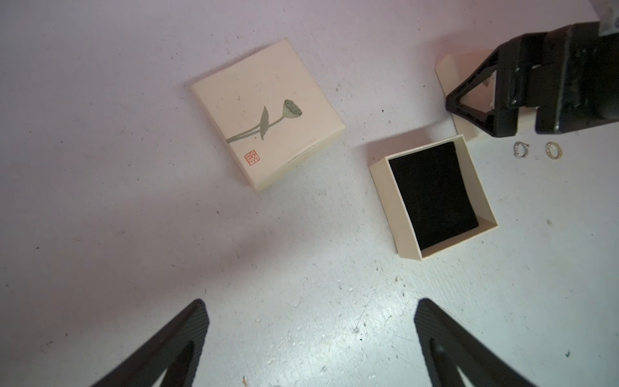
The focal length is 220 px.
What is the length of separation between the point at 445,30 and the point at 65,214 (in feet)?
1.359

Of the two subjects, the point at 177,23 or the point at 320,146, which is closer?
the point at 320,146

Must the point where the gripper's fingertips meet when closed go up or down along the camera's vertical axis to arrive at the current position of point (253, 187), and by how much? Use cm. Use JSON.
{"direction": "up", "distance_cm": 5.3}

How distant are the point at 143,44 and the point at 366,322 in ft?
1.002

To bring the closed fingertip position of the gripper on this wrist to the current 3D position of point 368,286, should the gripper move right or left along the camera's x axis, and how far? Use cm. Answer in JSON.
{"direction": "right", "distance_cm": 5.2}

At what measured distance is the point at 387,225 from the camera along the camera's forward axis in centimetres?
20.8

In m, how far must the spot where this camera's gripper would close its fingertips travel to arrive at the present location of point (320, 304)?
0.098

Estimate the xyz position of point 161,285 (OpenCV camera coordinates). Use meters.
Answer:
(-0.115, 0.069, 0.167)

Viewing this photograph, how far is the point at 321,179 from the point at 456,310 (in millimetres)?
172

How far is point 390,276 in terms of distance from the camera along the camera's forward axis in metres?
0.199

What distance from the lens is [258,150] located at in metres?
0.160

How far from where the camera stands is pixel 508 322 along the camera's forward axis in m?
0.211

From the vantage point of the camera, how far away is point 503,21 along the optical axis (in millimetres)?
282

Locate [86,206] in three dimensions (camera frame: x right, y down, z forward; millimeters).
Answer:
(-173, 12, 167)

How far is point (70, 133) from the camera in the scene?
0.173 m

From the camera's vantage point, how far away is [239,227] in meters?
0.183

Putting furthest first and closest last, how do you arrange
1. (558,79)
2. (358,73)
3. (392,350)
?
(358,73) → (392,350) → (558,79)

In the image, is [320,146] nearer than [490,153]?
Yes

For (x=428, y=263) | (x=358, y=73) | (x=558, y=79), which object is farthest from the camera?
(x=358, y=73)

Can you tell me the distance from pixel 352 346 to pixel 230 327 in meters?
0.102

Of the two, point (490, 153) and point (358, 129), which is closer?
point (358, 129)

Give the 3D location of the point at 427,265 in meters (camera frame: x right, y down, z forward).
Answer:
(0.112, 0.068, 0.208)

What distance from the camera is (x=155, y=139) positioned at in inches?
7.24

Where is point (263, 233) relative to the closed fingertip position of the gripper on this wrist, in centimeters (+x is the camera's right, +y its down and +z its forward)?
(-4.0, -1.6, 9.1)

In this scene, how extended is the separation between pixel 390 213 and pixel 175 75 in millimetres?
229

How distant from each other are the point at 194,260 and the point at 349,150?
0.540 ft

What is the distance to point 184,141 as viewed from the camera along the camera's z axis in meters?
0.188
